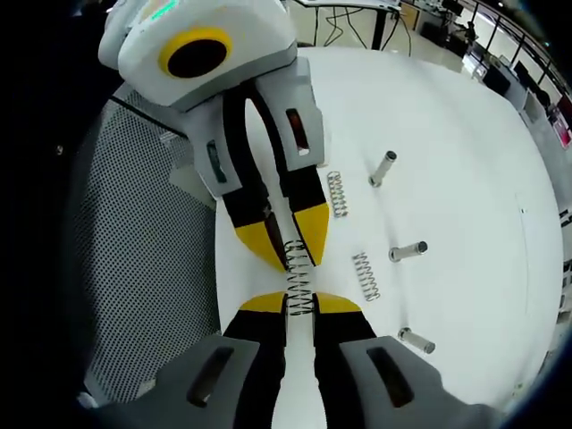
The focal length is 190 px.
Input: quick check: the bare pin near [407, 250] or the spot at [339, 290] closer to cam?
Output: bare pin near [407, 250]
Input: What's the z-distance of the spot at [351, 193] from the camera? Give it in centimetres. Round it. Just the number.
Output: 21
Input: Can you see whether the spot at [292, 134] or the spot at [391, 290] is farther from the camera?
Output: spot at [391, 290]
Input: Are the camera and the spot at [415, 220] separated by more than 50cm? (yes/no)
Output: no
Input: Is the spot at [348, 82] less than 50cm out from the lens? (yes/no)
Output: yes
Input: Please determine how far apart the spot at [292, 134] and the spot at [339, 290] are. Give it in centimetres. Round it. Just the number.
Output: 16
